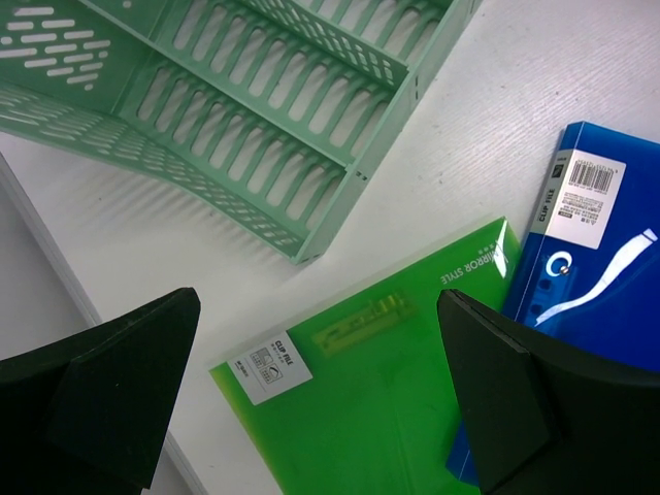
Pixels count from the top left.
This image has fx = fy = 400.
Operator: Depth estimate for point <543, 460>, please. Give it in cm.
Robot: 7.7 cm
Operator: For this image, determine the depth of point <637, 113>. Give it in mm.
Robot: 319 mm
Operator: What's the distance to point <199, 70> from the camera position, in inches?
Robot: 15.3 in
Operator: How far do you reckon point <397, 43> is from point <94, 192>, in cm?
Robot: 34.2 cm
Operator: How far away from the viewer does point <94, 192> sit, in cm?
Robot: 42.7 cm
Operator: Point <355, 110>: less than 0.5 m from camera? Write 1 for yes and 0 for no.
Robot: 1
